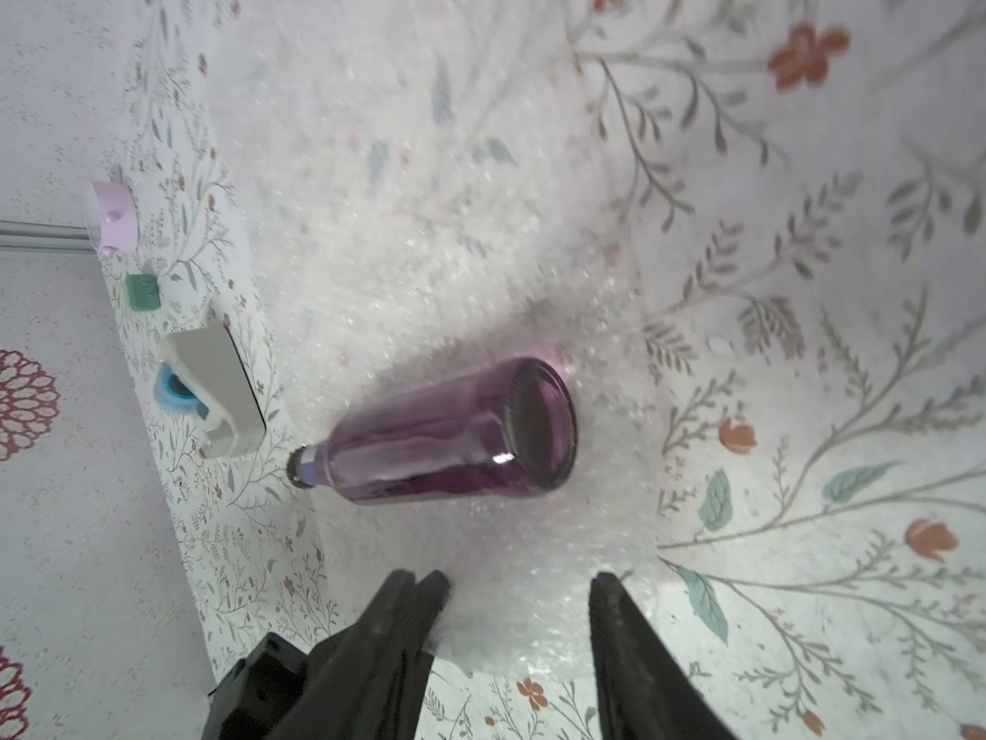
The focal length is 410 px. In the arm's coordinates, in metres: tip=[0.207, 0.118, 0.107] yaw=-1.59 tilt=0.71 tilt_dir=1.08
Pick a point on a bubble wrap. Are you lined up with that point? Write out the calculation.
Bubble wrap: at (426, 189)
Going straight down, the gripper lands at: (649, 460)
Offset right in the image ≈ -0.126 m
Offset up in the image ≈ 0.116 m
Image right, in the arm's axes = (cos(yaw), sin(yaw)) = (cos(-1.59), sin(-1.59)) = (-0.019, -1.000)
Image up, in the arm's axes = (-sin(yaw), cos(yaw)) = (1.000, -0.019)
Move = offset right × image right + offset up × image up = -0.126 × (-0.019, -1.000) + 0.116 × (1.000, -0.019) = (0.118, 0.124) m
Target = tip + move = (0.207, 0.118) + (0.118, 0.124) = (0.325, 0.242) m
Distance to move = √(0.118² + 0.124²) = 0.171 m
Lined up (within 0.02 m)? 0.171 ≥ 0.02, so no
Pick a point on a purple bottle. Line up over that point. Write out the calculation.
Purple bottle: at (479, 433)
Going straight down, the gripper lands at: (649, 460)
Offset right in the image ≈ -0.050 m
Offset up in the image ≈ 0.013 m
Image right, in the arm's axes = (cos(yaw), sin(yaw)) = (cos(-1.59), sin(-1.59)) = (-0.019, -1.000)
Image up, in the arm's axes = (-sin(yaw), cos(yaw)) = (1.000, -0.019)
Move = offset right × image right + offset up × image up = -0.050 × (-0.019, -1.000) + 0.013 × (1.000, -0.019) = (0.014, 0.050) m
Target = tip + move = (0.207, 0.118) + (0.014, 0.050) = (0.221, 0.168) m
Distance to move = √(0.014² + 0.050²) = 0.052 m
Lined up before moving (within 0.02 m)? 0.052 ≥ 0.02, so no
